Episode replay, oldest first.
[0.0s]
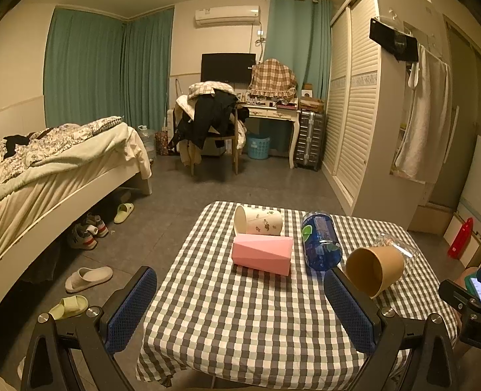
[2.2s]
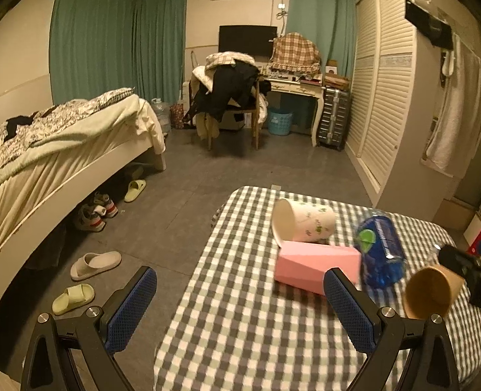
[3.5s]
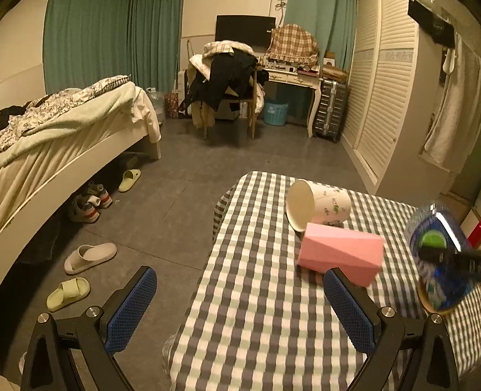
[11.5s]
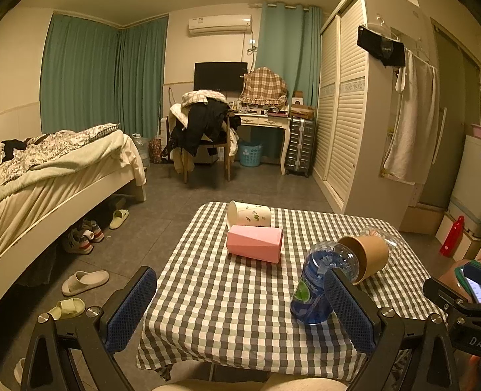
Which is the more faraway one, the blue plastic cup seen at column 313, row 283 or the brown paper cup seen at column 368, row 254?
brown paper cup

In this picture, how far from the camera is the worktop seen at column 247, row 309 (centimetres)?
25.9

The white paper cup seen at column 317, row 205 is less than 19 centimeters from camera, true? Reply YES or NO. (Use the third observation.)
NO

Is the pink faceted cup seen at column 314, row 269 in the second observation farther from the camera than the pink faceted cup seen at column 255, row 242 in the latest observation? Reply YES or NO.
NO

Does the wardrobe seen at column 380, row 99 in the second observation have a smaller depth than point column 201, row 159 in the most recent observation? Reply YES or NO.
YES

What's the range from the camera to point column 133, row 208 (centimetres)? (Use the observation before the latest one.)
104.8

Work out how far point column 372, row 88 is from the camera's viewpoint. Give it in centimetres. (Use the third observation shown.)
138.0

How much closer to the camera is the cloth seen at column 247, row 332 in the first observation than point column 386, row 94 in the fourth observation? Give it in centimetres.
76.7

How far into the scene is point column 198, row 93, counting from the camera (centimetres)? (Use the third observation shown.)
149.9

